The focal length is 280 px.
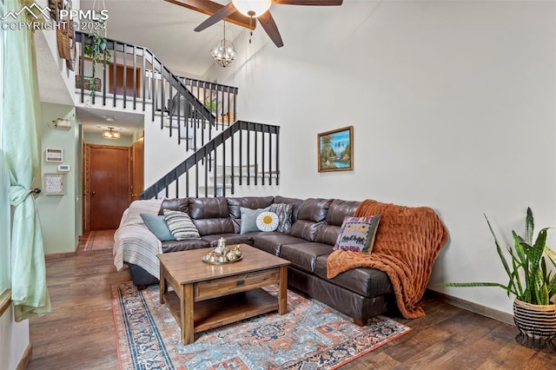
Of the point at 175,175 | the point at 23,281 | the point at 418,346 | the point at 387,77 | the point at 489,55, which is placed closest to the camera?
the point at 23,281

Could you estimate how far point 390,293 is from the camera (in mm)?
2373

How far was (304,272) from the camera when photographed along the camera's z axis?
287cm

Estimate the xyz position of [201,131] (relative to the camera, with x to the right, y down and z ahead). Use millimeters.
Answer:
(-1457, -1024, 5441)

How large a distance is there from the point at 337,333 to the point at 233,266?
958 millimetres

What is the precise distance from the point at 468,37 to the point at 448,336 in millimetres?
2581

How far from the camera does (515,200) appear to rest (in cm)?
232

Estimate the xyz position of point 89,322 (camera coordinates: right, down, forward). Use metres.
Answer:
(-1.54, 1.13, 2.32)

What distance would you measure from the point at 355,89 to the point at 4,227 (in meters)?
3.68

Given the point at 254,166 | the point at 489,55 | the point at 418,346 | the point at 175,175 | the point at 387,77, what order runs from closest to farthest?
the point at 418,346 → the point at 489,55 → the point at 387,77 → the point at 175,175 → the point at 254,166

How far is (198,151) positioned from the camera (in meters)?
4.24

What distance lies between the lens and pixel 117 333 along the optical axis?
7.03ft

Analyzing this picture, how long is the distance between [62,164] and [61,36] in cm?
219

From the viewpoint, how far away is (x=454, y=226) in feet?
8.99

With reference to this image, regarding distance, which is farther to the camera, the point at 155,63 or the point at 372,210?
the point at 155,63

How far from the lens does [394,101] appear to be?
10.7 ft

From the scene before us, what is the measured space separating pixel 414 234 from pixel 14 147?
9.89 feet

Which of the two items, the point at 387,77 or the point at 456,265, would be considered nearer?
the point at 456,265

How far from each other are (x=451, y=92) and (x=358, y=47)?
57.4 inches

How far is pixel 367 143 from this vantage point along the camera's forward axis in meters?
3.62

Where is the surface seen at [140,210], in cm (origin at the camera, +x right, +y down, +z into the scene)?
(-176, 33, 362)

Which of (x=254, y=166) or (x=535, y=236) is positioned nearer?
(x=535, y=236)

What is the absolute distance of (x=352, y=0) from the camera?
3783mm
